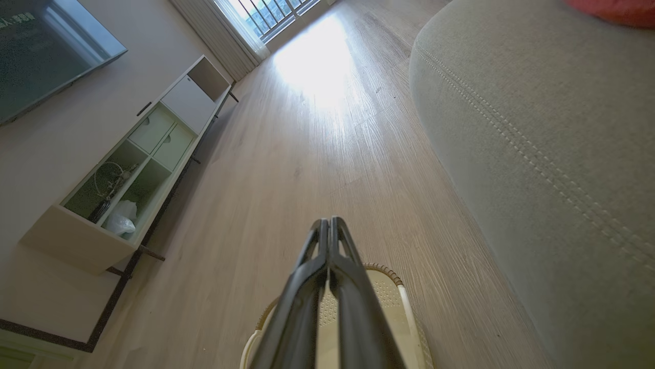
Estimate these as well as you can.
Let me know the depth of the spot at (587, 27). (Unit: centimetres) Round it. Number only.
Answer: 19
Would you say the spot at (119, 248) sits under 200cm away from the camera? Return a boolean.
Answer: true
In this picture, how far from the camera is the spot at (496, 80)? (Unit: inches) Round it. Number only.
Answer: 9
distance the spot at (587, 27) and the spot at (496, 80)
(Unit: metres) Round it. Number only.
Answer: 0.07
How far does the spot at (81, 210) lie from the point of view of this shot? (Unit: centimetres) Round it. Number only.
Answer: 117
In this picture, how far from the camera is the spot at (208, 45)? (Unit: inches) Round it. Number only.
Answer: 120
